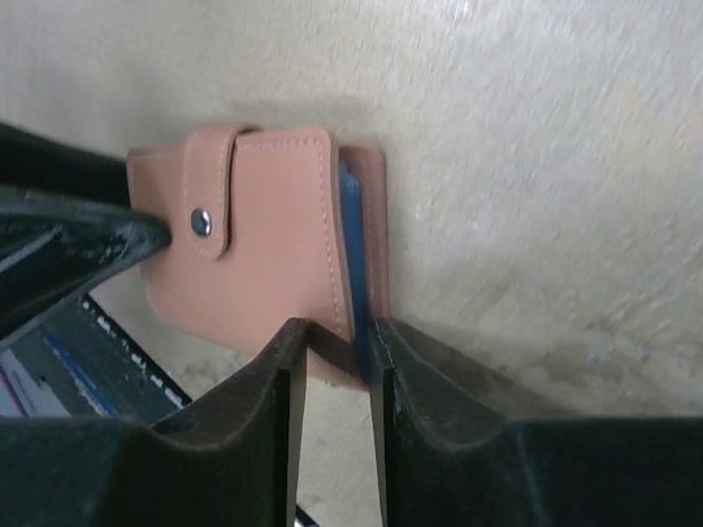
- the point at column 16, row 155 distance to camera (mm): 184
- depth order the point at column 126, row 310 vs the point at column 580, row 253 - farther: point at column 126, row 310
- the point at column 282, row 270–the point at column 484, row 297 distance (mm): 58
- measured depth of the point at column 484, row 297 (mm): 131
